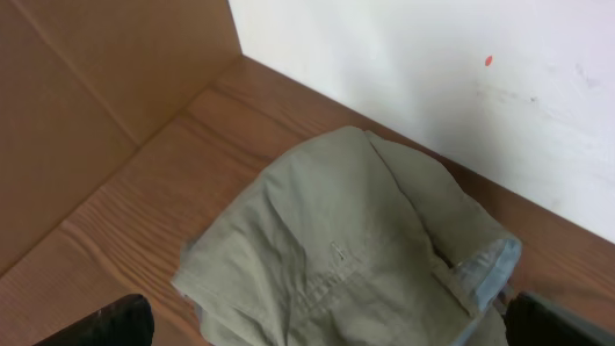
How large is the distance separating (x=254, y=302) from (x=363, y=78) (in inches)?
11.85

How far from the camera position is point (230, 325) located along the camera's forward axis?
0.324 m

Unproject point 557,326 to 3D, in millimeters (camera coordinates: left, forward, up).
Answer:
(-50, 72, -31)

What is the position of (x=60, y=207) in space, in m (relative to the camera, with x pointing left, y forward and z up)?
(0.296, 0.469, -0.041)

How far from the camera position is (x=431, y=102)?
0.437 m

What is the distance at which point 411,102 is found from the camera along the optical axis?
457 millimetres

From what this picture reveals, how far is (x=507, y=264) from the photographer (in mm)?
327

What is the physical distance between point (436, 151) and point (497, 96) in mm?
134

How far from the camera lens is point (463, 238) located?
347 millimetres

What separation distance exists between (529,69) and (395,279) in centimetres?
23.1

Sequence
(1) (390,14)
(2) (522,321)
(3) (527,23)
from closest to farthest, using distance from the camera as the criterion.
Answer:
(2) (522,321)
(3) (527,23)
(1) (390,14)

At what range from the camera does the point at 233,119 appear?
1.787 feet

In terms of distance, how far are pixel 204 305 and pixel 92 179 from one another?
0.861 ft

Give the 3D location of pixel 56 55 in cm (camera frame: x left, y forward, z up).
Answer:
(23.9, 37.5, 11.3)

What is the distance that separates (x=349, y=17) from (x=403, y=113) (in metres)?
0.136

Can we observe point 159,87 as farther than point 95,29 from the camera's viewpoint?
Yes

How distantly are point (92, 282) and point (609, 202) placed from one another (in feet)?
1.905

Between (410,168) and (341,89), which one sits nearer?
(410,168)

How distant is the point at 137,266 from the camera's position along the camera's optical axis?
44.5 cm

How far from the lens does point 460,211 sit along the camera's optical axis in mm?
361

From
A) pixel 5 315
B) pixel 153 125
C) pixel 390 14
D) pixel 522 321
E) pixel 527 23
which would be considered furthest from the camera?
pixel 153 125

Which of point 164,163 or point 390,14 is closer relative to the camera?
point 390,14

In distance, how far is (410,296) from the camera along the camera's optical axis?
1.123 ft
